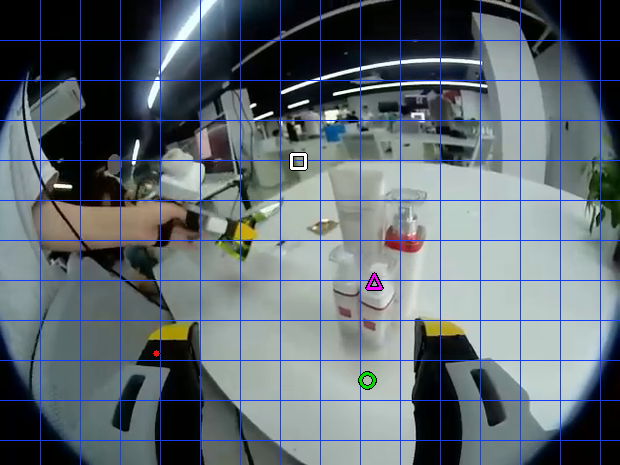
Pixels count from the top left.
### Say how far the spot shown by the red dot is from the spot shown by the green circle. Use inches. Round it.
Roughly 8 inches in a straight line.

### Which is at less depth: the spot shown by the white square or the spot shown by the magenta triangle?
Closer: the spot shown by the magenta triangle

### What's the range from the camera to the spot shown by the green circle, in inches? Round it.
It's about 7 inches away.

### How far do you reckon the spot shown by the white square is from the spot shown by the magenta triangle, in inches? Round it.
Around 124 inches, point to point.

